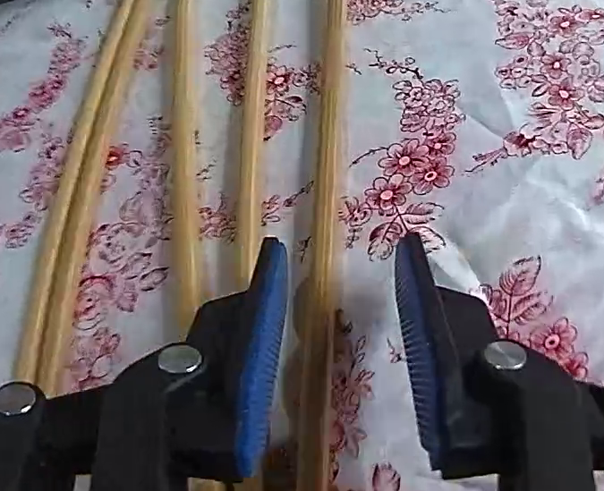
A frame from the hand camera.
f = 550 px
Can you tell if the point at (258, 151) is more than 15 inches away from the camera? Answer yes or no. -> no
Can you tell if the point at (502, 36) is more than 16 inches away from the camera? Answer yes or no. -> no
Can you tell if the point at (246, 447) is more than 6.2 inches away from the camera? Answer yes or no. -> no
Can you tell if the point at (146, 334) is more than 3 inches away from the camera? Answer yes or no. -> yes
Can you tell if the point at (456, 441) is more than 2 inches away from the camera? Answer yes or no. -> yes
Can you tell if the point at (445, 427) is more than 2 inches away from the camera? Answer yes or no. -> yes
